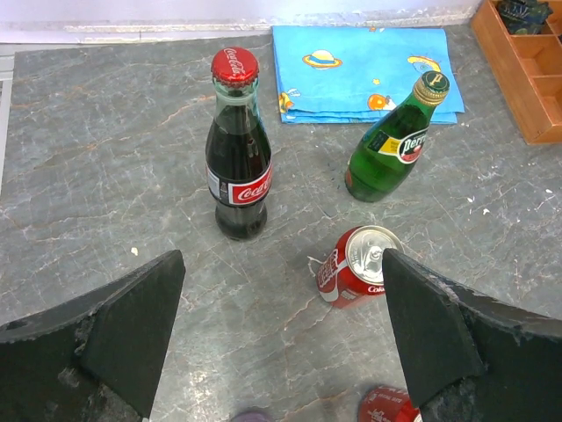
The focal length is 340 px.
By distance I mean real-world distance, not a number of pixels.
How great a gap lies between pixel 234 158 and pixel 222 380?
0.767ft

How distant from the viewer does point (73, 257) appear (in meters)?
0.38

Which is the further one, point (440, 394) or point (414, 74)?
point (414, 74)

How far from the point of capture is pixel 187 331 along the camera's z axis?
36.5 centimetres

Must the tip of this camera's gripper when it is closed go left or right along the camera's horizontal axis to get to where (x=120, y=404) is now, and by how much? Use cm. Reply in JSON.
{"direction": "left", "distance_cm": 4.3}

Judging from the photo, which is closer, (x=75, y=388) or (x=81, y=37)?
(x=75, y=388)

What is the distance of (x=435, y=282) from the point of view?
0.10 m

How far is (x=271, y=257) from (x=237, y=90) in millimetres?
240

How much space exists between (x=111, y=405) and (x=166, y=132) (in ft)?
1.37

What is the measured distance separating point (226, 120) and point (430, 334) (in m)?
0.18

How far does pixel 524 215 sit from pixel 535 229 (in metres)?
0.02

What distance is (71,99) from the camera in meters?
0.46

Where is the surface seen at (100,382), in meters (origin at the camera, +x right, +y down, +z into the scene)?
(-0.045, 0.042, 0.083)

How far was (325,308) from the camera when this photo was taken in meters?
0.39

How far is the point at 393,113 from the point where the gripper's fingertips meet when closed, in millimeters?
242

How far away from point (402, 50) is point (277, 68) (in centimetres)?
21.0

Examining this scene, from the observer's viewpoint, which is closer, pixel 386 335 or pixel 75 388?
pixel 75 388

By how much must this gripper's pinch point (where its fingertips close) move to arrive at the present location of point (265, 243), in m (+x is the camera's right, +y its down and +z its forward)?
(-0.023, 0.020, 0.263)

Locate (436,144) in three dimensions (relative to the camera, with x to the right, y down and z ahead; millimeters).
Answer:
(219, -96, 497)

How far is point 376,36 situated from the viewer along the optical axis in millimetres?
553

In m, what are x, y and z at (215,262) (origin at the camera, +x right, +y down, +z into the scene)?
(-0.082, 0.060, 0.397)

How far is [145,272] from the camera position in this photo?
0.11 meters

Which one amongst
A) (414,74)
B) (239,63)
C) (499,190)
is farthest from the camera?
(414,74)

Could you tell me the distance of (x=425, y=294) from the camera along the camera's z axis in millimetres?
100

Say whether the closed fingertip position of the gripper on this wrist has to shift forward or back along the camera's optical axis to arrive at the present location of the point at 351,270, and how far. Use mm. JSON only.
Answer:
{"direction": "forward", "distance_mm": 142}

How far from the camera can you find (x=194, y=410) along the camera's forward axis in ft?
1.11

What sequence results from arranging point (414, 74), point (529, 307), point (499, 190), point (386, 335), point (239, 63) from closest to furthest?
1. point (239, 63)
2. point (386, 335)
3. point (529, 307)
4. point (499, 190)
5. point (414, 74)
